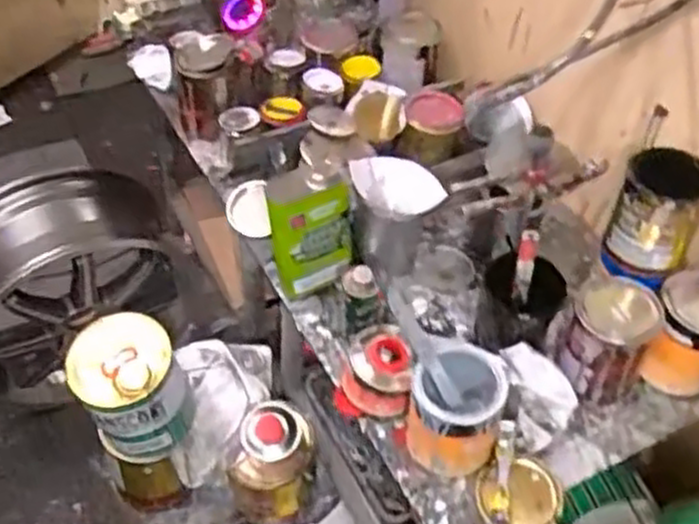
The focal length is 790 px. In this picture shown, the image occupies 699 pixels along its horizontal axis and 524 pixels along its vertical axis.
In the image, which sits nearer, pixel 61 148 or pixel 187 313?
pixel 187 313

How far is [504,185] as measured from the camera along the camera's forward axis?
3.037 feet

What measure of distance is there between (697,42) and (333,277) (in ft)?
1.870

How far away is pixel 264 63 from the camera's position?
1.299 m

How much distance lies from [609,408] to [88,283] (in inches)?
34.52

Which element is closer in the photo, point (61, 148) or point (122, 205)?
point (122, 205)

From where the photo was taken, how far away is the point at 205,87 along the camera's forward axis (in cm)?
126.7

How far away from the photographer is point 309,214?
1.056m

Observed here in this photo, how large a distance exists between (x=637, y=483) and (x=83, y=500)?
970 millimetres

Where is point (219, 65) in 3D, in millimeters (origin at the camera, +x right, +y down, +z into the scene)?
(-209, -315, 1262)

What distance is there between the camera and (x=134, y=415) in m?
1.205

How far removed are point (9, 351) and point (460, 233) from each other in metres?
0.818

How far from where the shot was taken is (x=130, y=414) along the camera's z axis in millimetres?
1197

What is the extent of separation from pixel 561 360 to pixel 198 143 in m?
0.676

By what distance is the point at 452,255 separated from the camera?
1.210m

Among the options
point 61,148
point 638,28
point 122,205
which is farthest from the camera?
point 61,148

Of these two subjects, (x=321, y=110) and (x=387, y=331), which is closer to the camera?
(x=387, y=331)

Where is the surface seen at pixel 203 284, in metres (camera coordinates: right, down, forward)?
(-0.338, 0.052, 1.819)

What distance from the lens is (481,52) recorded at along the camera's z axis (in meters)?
1.372

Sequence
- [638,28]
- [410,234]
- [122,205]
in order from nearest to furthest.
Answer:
[638,28] → [410,234] → [122,205]

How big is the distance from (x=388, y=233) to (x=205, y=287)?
76.2cm

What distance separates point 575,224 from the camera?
125.6 cm

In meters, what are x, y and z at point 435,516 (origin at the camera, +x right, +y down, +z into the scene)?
(0.101, 0.301, 0.943)
